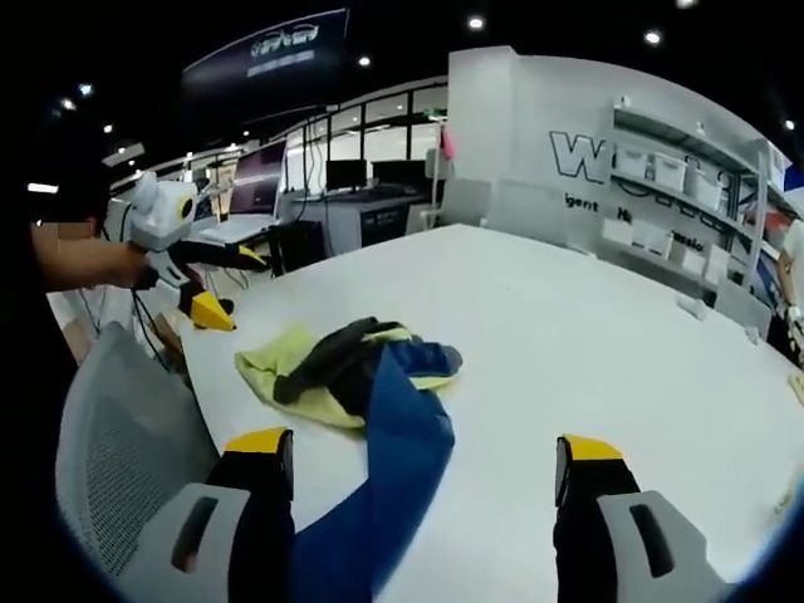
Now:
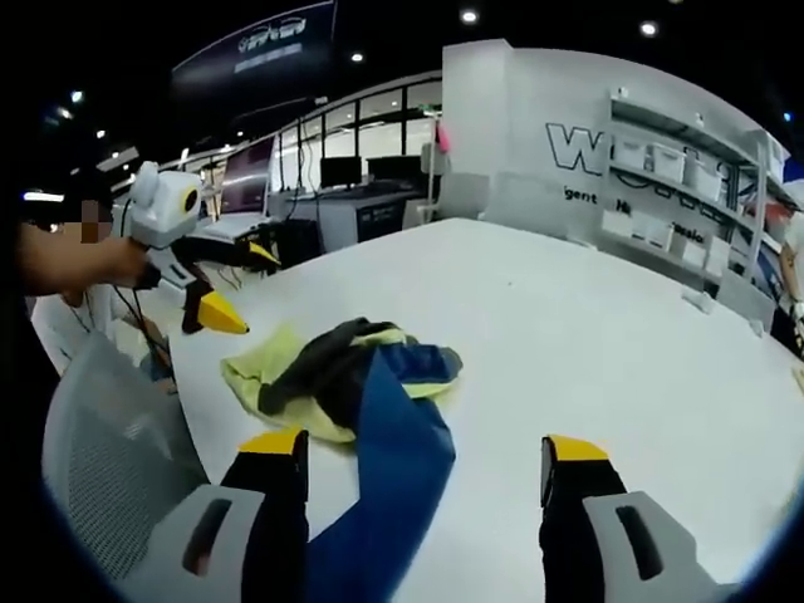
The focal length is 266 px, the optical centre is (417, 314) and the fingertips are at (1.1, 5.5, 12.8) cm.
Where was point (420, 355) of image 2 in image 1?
[424, 351]
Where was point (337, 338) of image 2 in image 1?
[349, 335]
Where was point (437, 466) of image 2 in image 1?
[438, 450]
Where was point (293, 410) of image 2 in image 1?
[307, 399]
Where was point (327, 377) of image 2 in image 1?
[339, 370]
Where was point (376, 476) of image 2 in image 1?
[383, 458]
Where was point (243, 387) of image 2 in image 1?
[258, 379]
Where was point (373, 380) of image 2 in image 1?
[382, 373]
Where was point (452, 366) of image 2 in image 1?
[453, 362]
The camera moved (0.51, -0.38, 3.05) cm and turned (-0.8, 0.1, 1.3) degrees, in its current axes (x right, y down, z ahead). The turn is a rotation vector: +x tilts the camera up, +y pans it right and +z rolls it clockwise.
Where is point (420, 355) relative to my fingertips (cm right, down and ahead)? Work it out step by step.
In image 1: (424, 351)
Lens distortion: small
Without the rotation = (424, 351) rotated by (0.8, -0.1, -1.3) degrees = (424, 347)
Shift in y = 347 - 355 = -8 px, too small to triangulate
Estimated depth ≈ 27.1 cm
Right of the camera = (x - centre x) * depth / focal length = (420 - 417) * 27.1 / 266 = 0.3 cm
Down from the camera = (y - centre y) * depth / focal length = (355 - 314) * 27.1 / 266 = 4.2 cm
Offset = (right, down, depth) - fingertips = (0.3, 4.2, 27.1) - (1.1, 5.5, 12.8) = (-0.8, -1.3, 14.3) cm
If I closed now, would that point be between the fingertips? no
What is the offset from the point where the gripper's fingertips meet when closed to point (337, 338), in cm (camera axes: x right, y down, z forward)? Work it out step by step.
In image 1: (349, 335)
Lens distortion: too large to triangulate
Estimated depth ≈ 25.7 cm
Right of the camera ≈ -8.0 cm
Down from the camera ≈ 2.4 cm
Offset = (right, down, depth) - fingertips = (-8.0, 2.4, 25.7) - (1.1, 5.5, 12.8) = (-9.1, -3.1, 12.9) cm
If I closed now, would that point be between the fingertips? no
